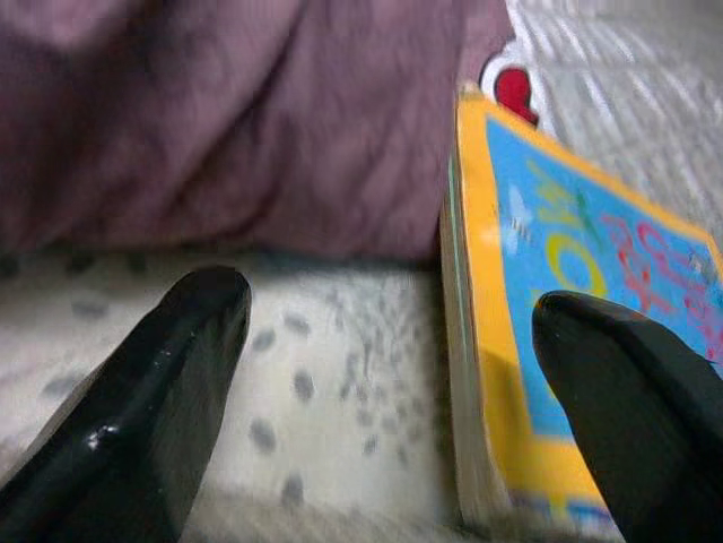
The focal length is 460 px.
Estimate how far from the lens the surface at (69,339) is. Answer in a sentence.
Along the camera's viewing axis, the surface at (69,339) is 10.1 centimeters out.

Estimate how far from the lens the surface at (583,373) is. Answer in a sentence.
As far as I can tell, the surface at (583,373) is 8.2 centimeters from the camera.

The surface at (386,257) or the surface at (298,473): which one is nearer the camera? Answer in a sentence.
In the comparison between the surface at (386,257) and the surface at (298,473), the closer to the camera is the surface at (298,473).

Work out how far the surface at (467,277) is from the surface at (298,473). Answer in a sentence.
The distance of the surface at (467,277) from the surface at (298,473) is about 7.3 centimeters.

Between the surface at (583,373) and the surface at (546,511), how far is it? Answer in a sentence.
The surface at (583,373) lies at a distance from the surface at (546,511) of about 4.1 centimeters.

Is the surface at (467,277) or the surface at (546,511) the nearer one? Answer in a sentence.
Of the surface at (467,277) and the surface at (546,511), nearest the camera position is the surface at (546,511).

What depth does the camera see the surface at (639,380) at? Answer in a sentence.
Seen from the camera, the surface at (639,380) lies at a depth of 6.6 centimeters.

